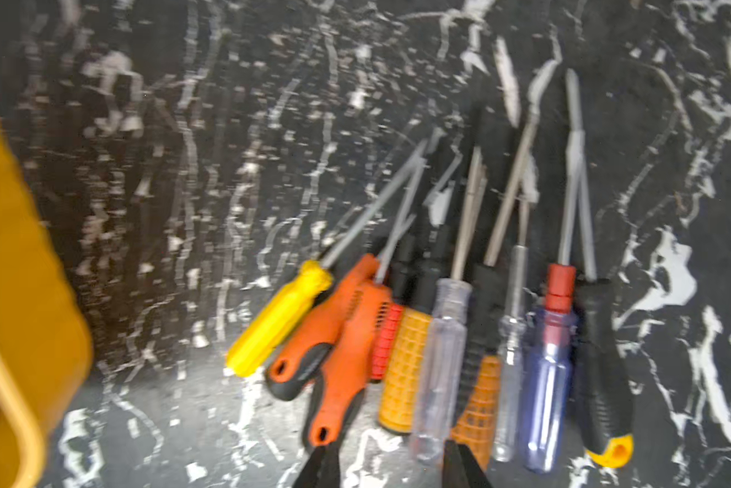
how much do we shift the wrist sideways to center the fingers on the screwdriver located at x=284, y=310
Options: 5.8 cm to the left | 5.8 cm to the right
5.8 cm to the left
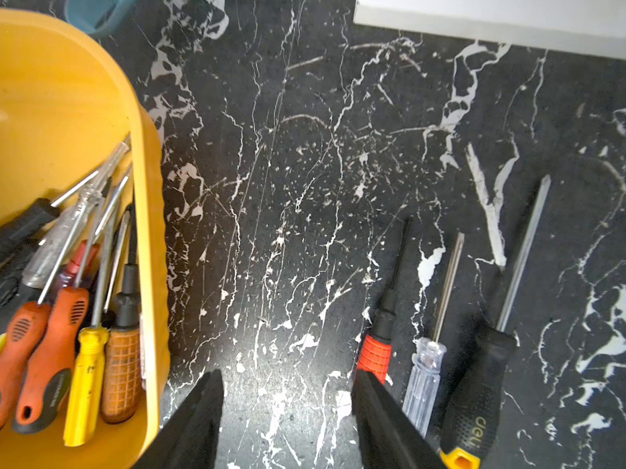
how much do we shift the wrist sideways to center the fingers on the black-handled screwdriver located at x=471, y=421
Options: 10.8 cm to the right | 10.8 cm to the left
10.8 cm to the right
